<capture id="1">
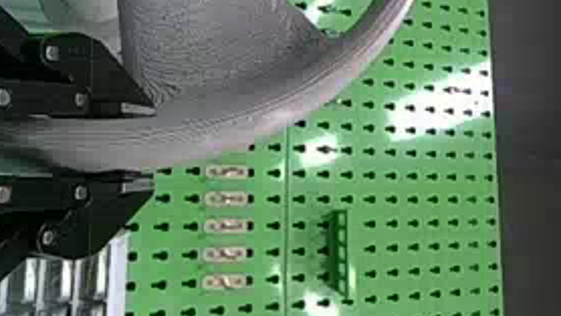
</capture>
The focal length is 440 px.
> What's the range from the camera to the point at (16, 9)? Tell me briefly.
About 0.39 m from the camera.
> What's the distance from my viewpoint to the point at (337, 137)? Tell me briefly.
0.89 m, roughly.
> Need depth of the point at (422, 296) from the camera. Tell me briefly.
Maybe 0.89 m.
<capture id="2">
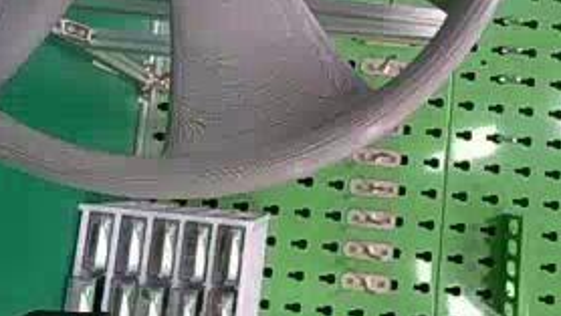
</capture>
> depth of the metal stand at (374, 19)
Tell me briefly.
Somewhere near 0.33 m.
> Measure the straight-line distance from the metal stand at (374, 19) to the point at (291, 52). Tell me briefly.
Just about 0.17 m.
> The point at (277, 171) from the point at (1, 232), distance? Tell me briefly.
Around 0.41 m, point to point.
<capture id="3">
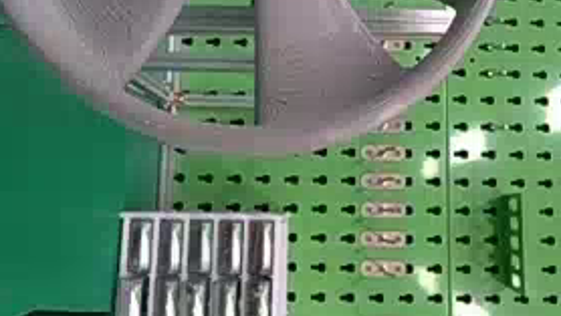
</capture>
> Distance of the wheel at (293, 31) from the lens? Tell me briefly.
I'd estimate 0.24 m.
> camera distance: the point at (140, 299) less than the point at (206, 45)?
Yes
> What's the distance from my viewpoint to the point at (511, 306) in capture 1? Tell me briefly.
Roughly 1.03 m from the viewpoint.
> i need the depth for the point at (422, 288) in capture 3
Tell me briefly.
Approximately 0.73 m.
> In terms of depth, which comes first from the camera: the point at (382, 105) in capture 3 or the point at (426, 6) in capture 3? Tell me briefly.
The point at (382, 105) in capture 3 is the nearer one.
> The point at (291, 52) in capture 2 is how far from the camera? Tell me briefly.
0.18 m from the camera.
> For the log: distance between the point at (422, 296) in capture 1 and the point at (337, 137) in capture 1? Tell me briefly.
About 0.38 m apart.
